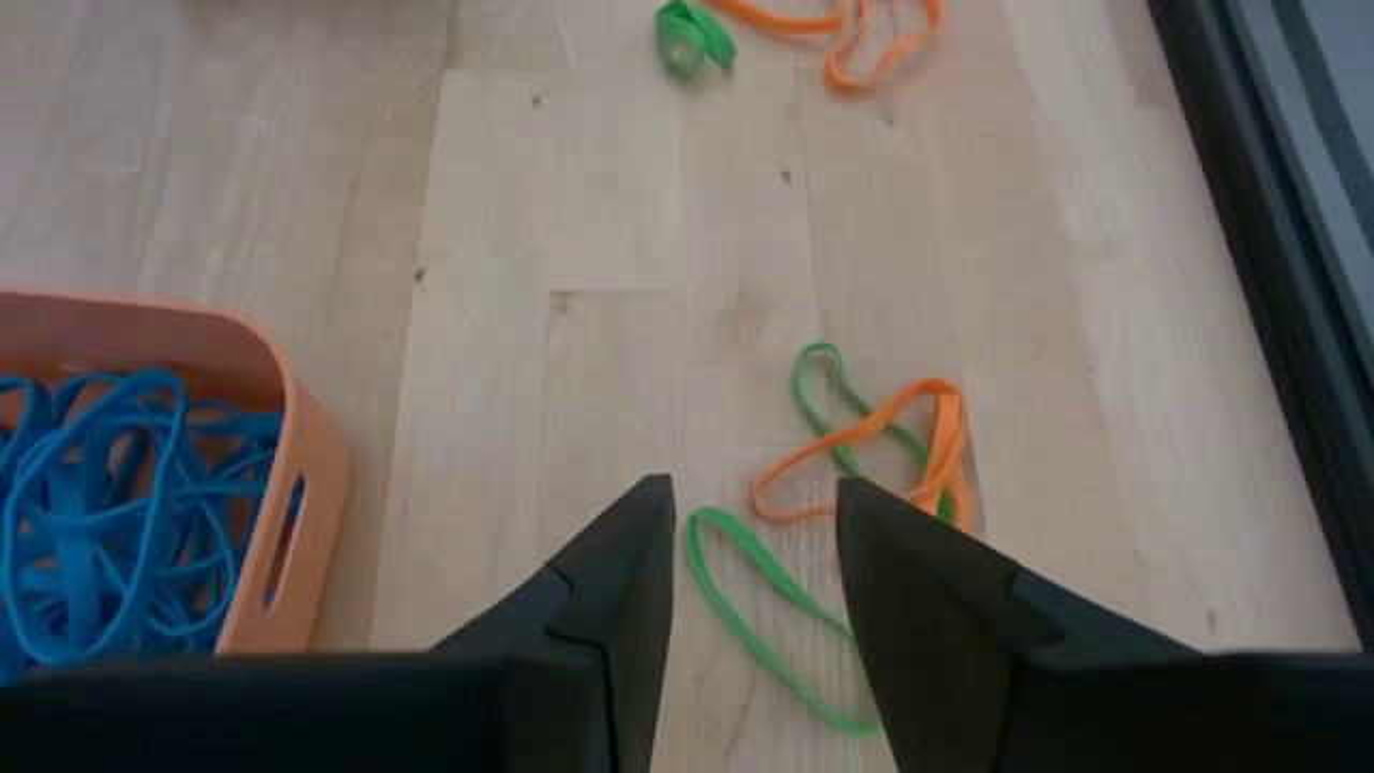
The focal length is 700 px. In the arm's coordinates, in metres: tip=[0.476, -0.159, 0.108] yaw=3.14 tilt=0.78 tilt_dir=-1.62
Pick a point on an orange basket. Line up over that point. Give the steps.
Orange basket: pixel (74, 331)
Spot straight below the gripper: (707, 598)
Offset right in the image ≈ -0.169 m
Offset up in the image ≈ 0.059 m
Image right, in the arm's axes = (cos(yaw), sin(yaw)) = (cos(3.14), sin(3.14)) = (-1.000, 0.002)
Image up, in the arm's axes = (-sin(yaw), cos(yaw)) = (-0.002, -1.000)
Move = offset right * image right + offset up * image up = -0.169 * (-1.000, 0.002) + 0.059 * (-0.002, -1.000) = (0.169, -0.059) m
Target = tip + move = (0.476, -0.159) + (0.169, -0.059) = (0.645, -0.218) m
Length of the move = sqrt(0.169^2 + (-0.059)^2) = 0.179 m
Already lined up (within 0.02 m)? 0.179 >= 0.02, so no
